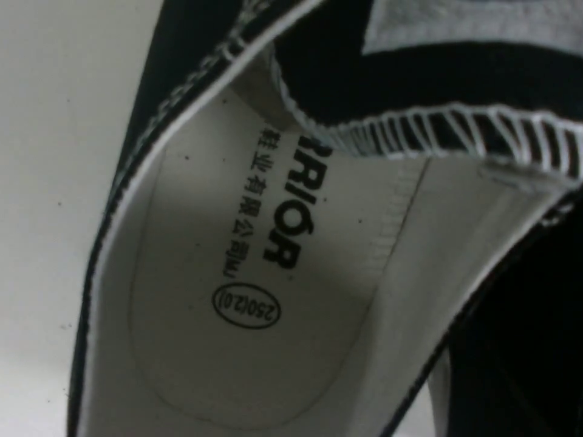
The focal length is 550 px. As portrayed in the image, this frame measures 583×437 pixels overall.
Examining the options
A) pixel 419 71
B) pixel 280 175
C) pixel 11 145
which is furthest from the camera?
pixel 11 145

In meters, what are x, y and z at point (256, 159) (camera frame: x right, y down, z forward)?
(-0.008, -0.013, 0.123)

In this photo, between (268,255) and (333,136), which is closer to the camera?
(333,136)

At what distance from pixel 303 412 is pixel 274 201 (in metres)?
0.055

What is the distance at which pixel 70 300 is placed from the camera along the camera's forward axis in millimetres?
152

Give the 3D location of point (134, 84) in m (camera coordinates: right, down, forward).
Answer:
(-0.041, -0.035, 0.142)

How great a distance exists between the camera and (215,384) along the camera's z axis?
0.454 ft

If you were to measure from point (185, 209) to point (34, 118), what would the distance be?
5.2cm

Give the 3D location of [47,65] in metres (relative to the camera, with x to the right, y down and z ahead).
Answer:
(-0.063, -0.039, 0.142)

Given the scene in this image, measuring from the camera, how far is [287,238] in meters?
0.129

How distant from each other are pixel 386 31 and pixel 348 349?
0.295ft

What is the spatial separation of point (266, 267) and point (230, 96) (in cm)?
4.1

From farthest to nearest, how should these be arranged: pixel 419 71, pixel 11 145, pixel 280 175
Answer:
pixel 11 145 → pixel 280 175 → pixel 419 71

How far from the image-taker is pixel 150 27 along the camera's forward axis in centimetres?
13.9

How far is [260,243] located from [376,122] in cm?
6.9

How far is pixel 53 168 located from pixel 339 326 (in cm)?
8.6

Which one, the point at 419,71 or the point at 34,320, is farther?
the point at 34,320

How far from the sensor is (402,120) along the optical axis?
6.2 cm

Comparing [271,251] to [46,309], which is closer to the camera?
[271,251]

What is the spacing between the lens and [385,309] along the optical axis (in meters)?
0.126

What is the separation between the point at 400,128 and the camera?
63 millimetres

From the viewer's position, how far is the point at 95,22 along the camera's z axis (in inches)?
5.51

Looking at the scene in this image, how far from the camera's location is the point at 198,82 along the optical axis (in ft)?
0.243
